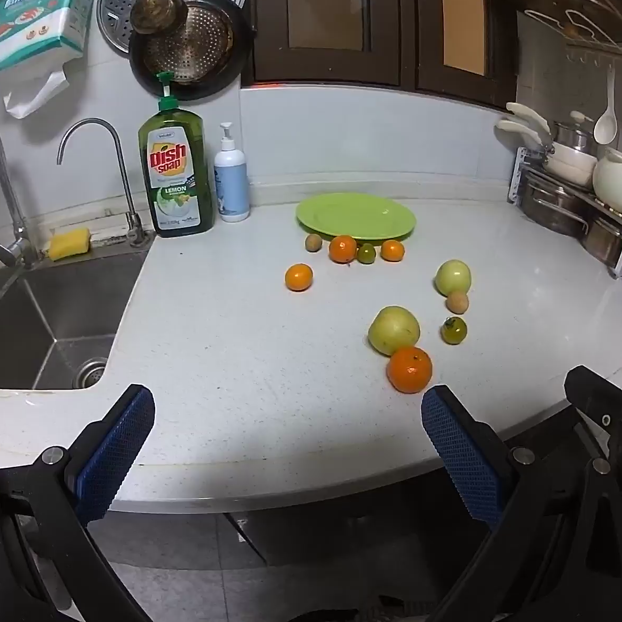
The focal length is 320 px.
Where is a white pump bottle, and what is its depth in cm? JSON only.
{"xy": [232, 179], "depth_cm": 55.3}
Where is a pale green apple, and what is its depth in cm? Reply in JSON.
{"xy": [394, 330], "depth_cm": 29.6}
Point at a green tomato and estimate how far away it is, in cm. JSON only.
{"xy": [454, 330], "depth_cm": 31.6}
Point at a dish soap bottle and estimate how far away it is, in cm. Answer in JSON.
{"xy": [176, 174], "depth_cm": 49.6}
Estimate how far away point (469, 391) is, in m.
0.274
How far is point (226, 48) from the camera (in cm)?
44.7
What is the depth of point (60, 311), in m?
0.603
